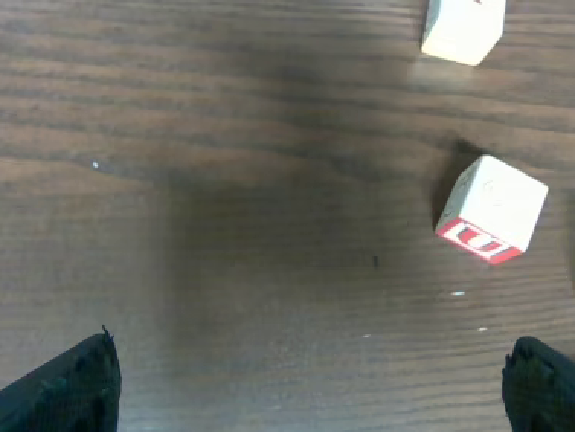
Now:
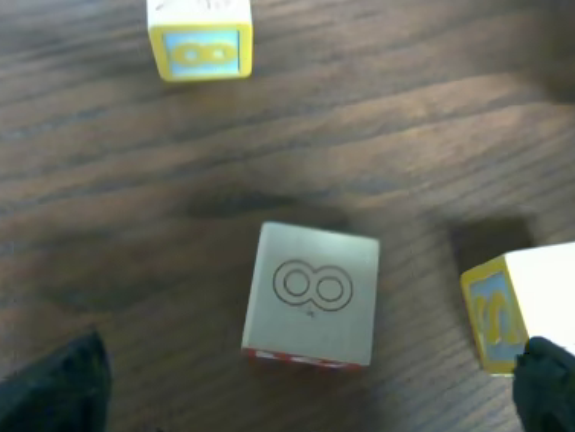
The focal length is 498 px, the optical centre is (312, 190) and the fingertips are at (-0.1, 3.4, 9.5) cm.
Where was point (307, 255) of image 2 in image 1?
[504, 180]
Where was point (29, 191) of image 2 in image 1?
[328, 95]
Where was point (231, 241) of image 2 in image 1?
[441, 164]
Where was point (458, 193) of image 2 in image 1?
out of view
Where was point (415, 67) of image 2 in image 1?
out of view
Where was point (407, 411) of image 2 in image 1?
[522, 301]
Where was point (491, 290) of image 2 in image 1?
out of view
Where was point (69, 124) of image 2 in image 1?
[358, 61]
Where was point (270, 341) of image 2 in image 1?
[473, 218]
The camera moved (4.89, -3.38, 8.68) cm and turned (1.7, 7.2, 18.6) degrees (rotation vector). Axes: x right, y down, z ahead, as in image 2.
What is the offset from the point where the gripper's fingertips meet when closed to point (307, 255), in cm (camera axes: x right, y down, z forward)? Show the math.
Match in image 1: (504, 180)
Lens distortion: small
Corrected for the turn = (504, 180) rotated by (-1.7, -7.2, -18.6) degrees = (426, 146)
Parallax in x = 426 - 307 = 119 px
Pixels from centre = 426 - 312 = 114 px
Depth = (focal length * move right - pixels from centre * move ahead) / parallax = (498 * 4.89 - 114 * 8.68) / 119 = (2435.22 - 989.52) / 119 = 1445.7 / 119 = 12.1 cm
Right of the camera = (x - centre x) * depth / focal length = (307 - 312) * 12.1 / 498 = -0.1 cm
Down from the camera = (y - centre y) * depth / focal length = (255 - 190) * 12.1 / 498 = 1.6 cm
From the fingertips = (right, down, depth) - fingertips = (-0.1, 1.6, 12.1) - (-0.1, 3.4, 9.5) = (0.0, -1.8, 2.6) cm
Would closing now pinch that exact spot? no
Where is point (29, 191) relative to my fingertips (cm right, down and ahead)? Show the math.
Match in image 1: (328, 95)
Lens distortion: small
Corrected for the turn = (328, 95) rotated by (-1.7, -7.2, -18.6) degrees = (238, 119)
Parallax in x = 238 - 29 = 209 px
Pixels from centre = 238 - 312 = -74 px
Depth = (focal length * move right - pixels from centre * move ahead) / parallax = (498 * 4.89 - (-74) * 8.68) / 209 = (2435.22 - (-642.32)) / 209 = 3077.54 / 209 = 14.7 cm
Right of the camera = (x - centre x) * depth / focal length = (29 - 312) * 14.7 / 498 = -8.4 cm
Down from the camera = (y - centre y) * depth / focal length = (191 - 190) * 14.7 / 498 = 0.0 cm
From the fingertips = (right, down, depth) - fingertips = (-8.4, 0.0, 14.7) - (-0.1, 3.4, 9.5) = (-8.3, -3.4, 5.2) cm
Would closing now pinch that exact spot? no
